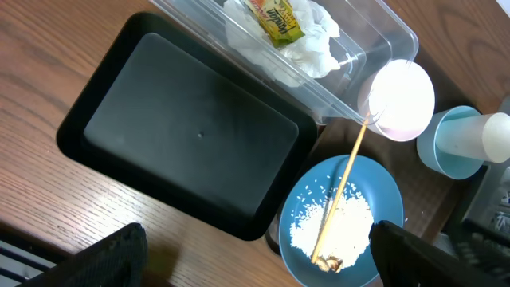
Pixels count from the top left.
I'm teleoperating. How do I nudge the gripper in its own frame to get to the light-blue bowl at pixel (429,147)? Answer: right by 28.2 centimeters, then down by 11.7 centimeters, then forward by 30.5 centimeters
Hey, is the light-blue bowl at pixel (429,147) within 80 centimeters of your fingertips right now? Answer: yes
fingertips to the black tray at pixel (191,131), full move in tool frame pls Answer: left by 8.8 centimeters, then down by 6.7 centimeters, then forward by 25.1 centimeters
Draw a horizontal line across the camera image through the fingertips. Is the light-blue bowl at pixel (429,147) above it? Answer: yes
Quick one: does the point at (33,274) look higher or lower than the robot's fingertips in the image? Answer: lower
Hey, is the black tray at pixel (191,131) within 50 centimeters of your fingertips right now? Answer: yes
